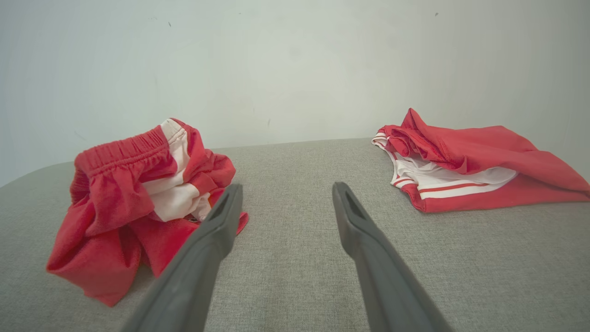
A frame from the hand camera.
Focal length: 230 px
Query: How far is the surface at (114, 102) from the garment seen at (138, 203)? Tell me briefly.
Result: roughly 61.8 cm
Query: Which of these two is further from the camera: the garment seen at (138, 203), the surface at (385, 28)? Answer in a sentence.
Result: The surface at (385, 28) is further.
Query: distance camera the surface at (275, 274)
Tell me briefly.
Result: Maybe 19.7 cm.
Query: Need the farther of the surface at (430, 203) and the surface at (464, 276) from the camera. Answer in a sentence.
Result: The surface at (430, 203) sits farther back.
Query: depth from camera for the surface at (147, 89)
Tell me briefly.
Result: Somewhere near 57.9 cm.
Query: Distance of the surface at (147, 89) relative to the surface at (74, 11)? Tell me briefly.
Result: ~22.4 cm
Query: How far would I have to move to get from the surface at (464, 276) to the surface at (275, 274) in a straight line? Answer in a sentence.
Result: I'd say 15.6 cm.
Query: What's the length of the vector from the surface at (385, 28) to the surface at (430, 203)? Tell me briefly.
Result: approx 44.3 cm
